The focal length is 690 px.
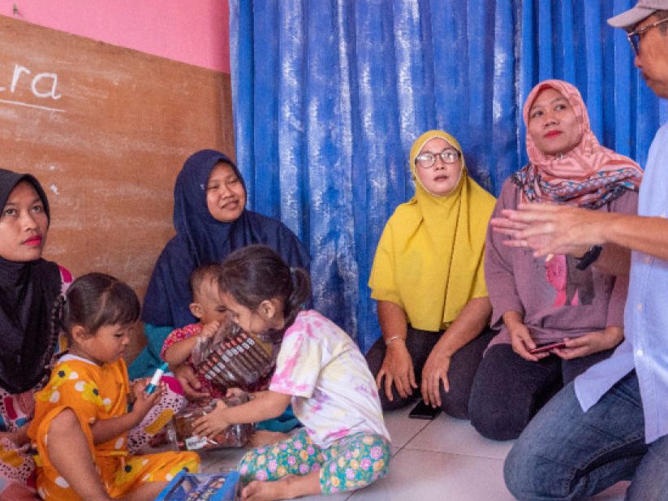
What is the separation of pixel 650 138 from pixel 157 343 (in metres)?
1.91

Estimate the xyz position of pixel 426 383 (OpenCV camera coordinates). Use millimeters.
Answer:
(319, 457, 2358)

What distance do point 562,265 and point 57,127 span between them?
5.86ft

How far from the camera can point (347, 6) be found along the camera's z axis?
2873 millimetres

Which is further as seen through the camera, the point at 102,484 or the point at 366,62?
the point at 366,62

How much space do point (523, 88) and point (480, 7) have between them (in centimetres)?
35

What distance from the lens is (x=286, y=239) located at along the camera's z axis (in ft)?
8.96

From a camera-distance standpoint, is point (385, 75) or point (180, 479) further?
point (385, 75)

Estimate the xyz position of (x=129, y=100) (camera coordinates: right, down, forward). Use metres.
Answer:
(-0.80, -0.59, 2.75)

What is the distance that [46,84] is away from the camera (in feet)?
7.94

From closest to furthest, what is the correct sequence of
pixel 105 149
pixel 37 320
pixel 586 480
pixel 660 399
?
pixel 660 399, pixel 586 480, pixel 37 320, pixel 105 149

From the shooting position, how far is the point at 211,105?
125 inches

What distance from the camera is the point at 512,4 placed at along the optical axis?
8.23ft

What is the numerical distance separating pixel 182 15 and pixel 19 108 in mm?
974

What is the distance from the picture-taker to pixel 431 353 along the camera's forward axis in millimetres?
2427

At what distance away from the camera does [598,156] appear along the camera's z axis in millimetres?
2110

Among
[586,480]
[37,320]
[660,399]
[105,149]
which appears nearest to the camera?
[660,399]

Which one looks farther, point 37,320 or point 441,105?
point 441,105

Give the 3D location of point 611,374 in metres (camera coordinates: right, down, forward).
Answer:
(0.61, 0.27, 1.47)

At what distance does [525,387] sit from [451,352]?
37 cm

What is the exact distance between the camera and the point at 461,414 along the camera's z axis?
231 cm

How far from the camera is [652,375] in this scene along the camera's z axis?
1.25 m

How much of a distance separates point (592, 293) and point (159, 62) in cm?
195
